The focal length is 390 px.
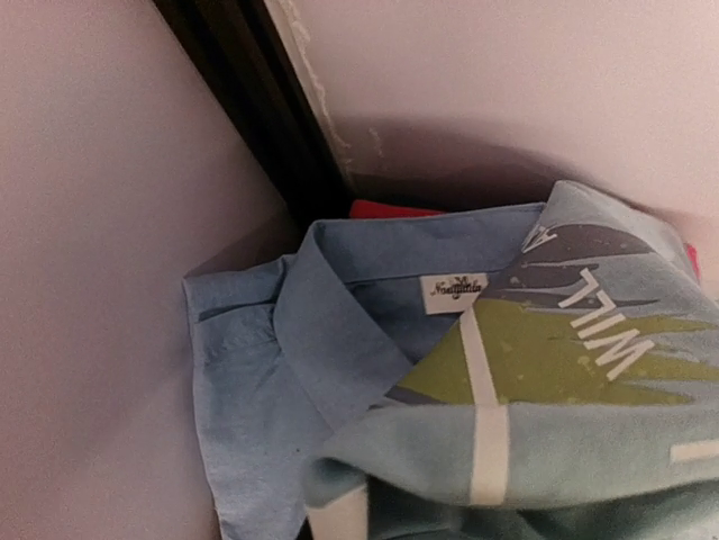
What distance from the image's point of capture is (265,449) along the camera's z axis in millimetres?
172

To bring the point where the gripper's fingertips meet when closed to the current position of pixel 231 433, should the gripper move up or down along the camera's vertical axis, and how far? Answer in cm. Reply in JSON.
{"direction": "down", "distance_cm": 2.5}

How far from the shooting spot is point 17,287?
0.09 metres

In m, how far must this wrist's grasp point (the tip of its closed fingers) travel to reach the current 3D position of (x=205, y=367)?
0.10

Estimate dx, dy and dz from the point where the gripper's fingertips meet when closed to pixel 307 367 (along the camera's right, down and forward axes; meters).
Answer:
(-0.021, -0.011, 0.075)

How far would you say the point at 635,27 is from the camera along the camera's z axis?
99mm

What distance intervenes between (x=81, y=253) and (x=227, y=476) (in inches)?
5.20

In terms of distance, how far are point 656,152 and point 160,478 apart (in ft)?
0.97

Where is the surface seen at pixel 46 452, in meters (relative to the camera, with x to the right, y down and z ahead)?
(-0.106, 0.063, 0.095)

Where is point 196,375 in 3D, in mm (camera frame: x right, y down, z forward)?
(-71, 48, 164)

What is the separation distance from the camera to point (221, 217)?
0.611ft

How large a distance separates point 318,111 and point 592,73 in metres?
0.14

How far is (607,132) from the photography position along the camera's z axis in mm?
152

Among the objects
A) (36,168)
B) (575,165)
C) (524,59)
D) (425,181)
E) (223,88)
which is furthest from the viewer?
(425,181)

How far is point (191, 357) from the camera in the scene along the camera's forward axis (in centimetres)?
17.3

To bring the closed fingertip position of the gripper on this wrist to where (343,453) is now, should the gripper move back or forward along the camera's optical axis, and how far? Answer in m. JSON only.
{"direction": "back", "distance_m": 0.022}

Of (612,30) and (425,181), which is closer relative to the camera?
(612,30)

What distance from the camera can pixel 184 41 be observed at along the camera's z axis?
5.25 inches

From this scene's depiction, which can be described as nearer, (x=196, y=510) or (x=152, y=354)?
(x=152, y=354)

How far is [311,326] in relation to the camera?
167 millimetres

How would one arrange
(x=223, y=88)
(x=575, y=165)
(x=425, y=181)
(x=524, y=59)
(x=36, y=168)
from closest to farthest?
1. (x=36, y=168)
2. (x=524, y=59)
3. (x=223, y=88)
4. (x=575, y=165)
5. (x=425, y=181)

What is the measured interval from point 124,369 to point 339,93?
6.50 inches

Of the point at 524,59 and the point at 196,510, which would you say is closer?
the point at 524,59

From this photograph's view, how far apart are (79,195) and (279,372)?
118mm

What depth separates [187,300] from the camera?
16.5 centimetres

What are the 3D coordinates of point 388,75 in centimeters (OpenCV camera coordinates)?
(1.8, -9.3, 16.7)

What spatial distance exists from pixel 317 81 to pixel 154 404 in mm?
174
